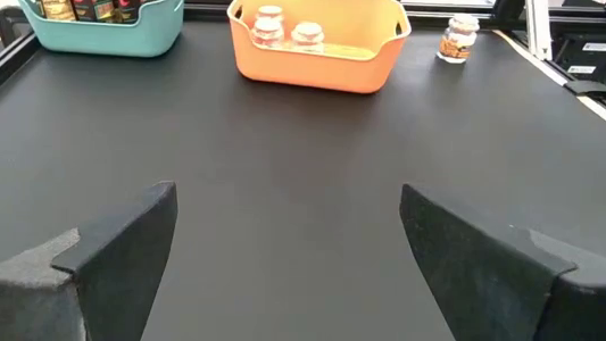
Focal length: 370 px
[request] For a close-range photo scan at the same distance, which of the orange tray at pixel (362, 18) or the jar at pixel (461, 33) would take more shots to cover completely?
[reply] the orange tray
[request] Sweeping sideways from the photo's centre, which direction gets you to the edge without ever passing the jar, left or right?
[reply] left
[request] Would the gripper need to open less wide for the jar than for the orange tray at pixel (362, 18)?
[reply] yes
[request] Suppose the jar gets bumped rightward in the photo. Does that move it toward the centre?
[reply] no
